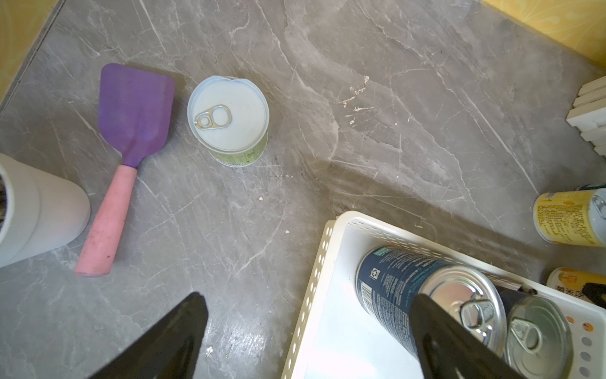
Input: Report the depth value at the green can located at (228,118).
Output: 209mm
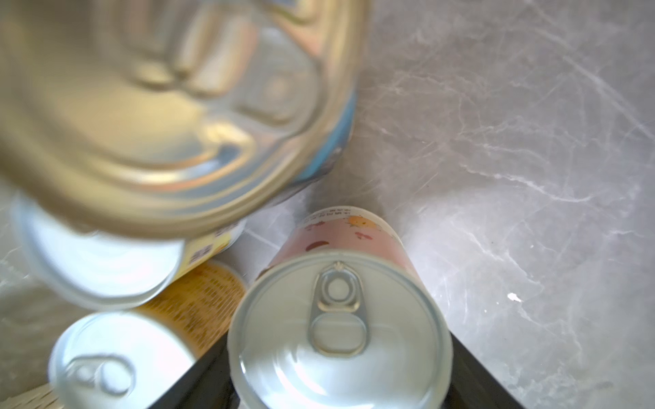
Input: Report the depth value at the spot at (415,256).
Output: 163mm
